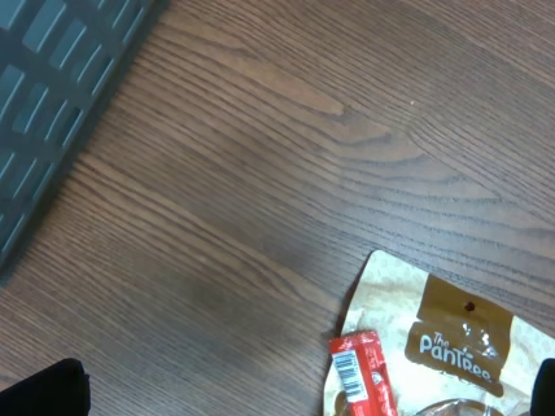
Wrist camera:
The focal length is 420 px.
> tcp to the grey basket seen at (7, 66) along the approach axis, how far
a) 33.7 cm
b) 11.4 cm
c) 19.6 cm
b) 11.4 cm
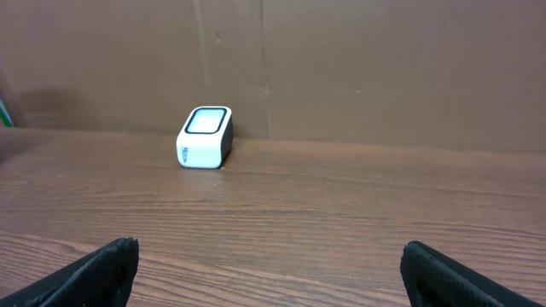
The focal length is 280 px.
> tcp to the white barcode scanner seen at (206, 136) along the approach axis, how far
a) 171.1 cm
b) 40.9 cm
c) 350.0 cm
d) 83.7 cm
b) 40.9 cm
